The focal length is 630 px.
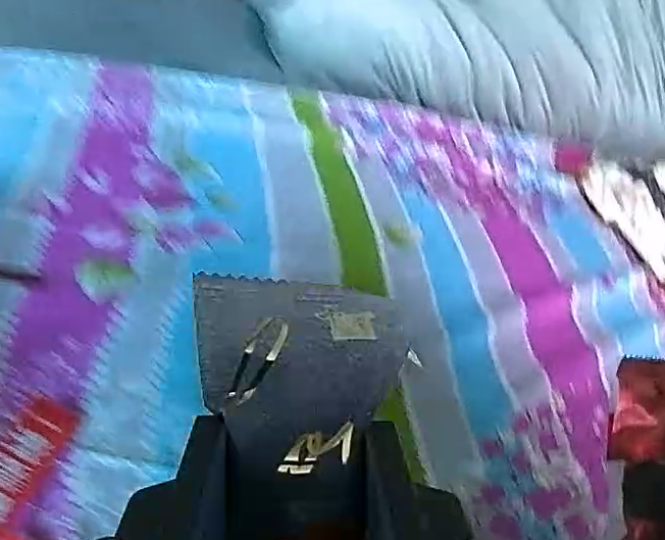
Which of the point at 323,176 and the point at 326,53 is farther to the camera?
the point at 326,53

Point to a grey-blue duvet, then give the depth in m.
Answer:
(511, 39), 0.885 m

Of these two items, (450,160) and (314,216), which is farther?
(450,160)

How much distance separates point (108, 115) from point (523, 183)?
535mm

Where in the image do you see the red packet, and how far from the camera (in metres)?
(664,416), 0.188 metres

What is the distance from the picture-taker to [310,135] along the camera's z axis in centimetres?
74.1

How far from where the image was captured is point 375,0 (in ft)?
2.89

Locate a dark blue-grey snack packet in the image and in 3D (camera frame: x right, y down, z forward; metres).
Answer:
[307,376], at (-0.005, 0.020, 0.116)

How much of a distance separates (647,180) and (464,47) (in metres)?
0.33

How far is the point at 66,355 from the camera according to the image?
373mm

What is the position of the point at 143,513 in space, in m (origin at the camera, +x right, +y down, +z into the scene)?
(-0.027, 0.036, 0.084)

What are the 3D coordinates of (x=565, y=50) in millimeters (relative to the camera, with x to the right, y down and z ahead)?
(359, -335, 877)

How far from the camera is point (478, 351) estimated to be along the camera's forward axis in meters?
0.52

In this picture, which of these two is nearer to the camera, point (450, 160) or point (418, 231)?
point (418, 231)

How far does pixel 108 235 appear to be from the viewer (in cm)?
48.3

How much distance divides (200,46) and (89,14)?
0.20m

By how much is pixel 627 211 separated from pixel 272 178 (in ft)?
1.66

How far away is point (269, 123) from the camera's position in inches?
28.82

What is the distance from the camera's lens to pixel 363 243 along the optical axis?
59.6 cm

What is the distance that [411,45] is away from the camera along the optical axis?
873mm

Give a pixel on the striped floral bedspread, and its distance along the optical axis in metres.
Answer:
(123,212), 0.512 metres
